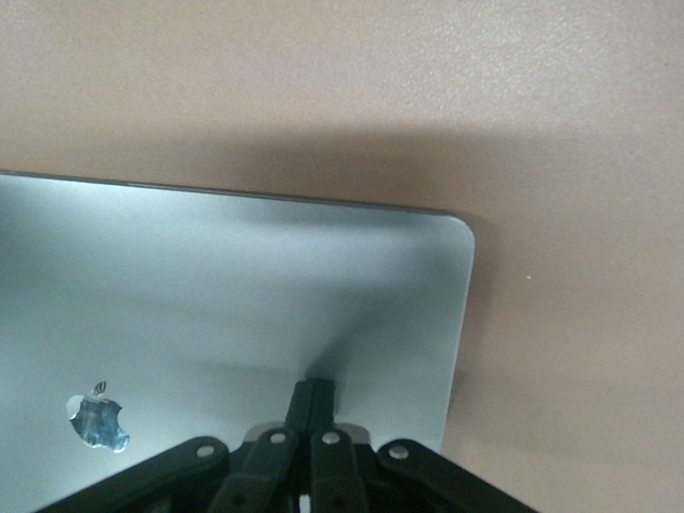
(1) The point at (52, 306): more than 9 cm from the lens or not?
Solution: yes
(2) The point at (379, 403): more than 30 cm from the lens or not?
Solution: no
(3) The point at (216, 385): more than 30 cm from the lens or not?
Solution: no
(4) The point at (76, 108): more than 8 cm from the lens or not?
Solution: yes
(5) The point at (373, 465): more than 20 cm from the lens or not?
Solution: no
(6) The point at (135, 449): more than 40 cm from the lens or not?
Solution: no
